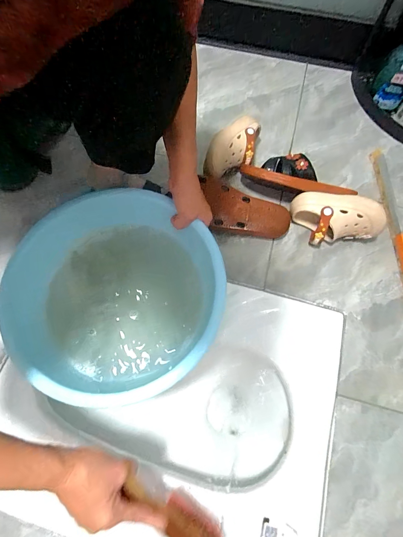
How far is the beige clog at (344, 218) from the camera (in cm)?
54.2
